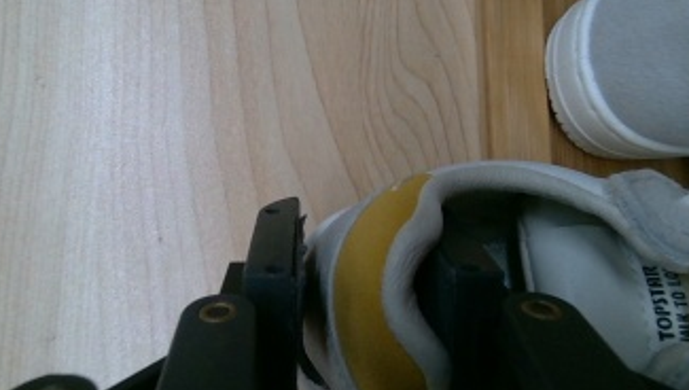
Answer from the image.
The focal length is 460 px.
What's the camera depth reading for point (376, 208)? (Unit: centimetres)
It's 8.5 centimetres away.
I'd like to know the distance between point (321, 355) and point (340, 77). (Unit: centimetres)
That's roughly 10.4 centimetres.
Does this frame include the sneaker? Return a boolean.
true
